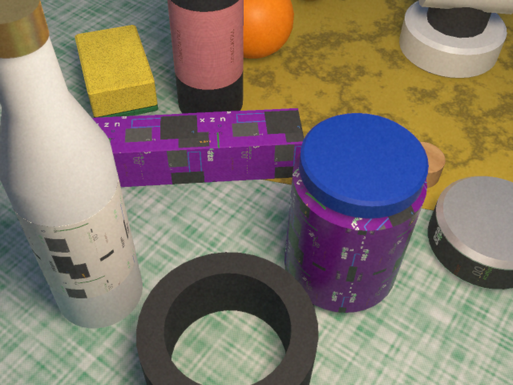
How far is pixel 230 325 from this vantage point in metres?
0.416

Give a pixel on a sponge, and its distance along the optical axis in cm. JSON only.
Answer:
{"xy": [116, 72], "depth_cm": 53.2}

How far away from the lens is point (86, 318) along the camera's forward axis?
1.320 ft

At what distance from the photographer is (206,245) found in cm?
45.8

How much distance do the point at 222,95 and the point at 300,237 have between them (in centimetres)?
18.7

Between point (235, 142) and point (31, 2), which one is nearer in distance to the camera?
point (31, 2)

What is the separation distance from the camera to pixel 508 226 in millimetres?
431

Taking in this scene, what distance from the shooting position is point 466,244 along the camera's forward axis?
42.0 centimetres

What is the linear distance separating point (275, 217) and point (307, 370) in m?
0.155

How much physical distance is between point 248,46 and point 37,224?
30.6 cm

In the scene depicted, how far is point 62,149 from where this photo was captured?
297mm

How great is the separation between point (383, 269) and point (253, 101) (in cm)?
23.8

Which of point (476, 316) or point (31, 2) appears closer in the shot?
point (31, 2)

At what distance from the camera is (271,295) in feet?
1.267

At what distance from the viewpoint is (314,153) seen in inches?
14.00

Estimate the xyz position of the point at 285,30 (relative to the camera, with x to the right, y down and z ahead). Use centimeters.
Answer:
(2.7, -15.2, 57.0)

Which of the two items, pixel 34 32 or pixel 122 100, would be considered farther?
pixel 122 100

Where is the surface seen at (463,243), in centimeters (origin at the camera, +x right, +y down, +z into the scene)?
(14.4, 3.5, 42.0)
